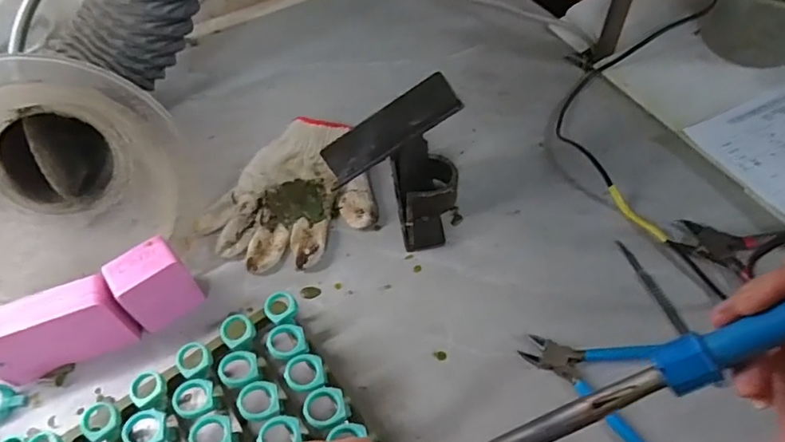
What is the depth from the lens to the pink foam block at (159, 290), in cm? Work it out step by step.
Opposite edges: (129, 250), (173, 320)
True size parallel to the image plane ~ 7.1 cm
Size in the image = sqrt((173 - 129)**2 + (320 - 250)**2) = 83 px
Focal length ~ 530 px
Depth = focal length * true size / size in the image = 530 * 7.1 / 83 = 45.3 cm
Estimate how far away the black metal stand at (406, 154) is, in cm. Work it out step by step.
Opposite edges: (334, 185), (460, 99)
True size parallel to the image plane ~ 13.9 cm
Size in the image = sqrt((460 - 334)**2 + (185 - 99)**2) = 153 px
Depth = focal length * true size / size in the image = 530 * 13.9 / 153 = 48.2 cm
